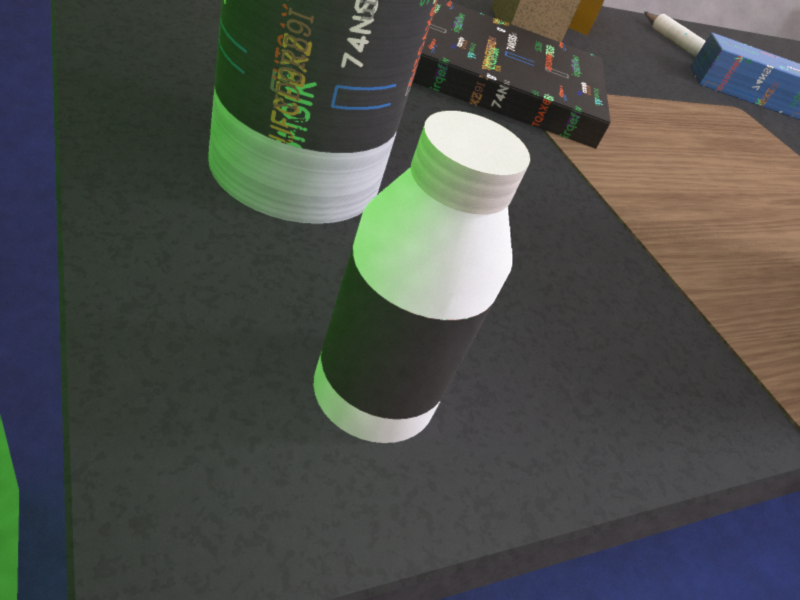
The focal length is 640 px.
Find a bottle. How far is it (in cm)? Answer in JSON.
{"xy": [420, 279], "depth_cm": 17.8}
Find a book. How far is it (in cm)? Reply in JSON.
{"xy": [515, 73], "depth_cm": 44.9}
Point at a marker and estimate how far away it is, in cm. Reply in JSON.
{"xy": [675, 32], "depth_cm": 68.3}
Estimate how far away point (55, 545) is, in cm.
98.0
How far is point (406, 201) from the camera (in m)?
0.18
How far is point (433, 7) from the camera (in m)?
0.26
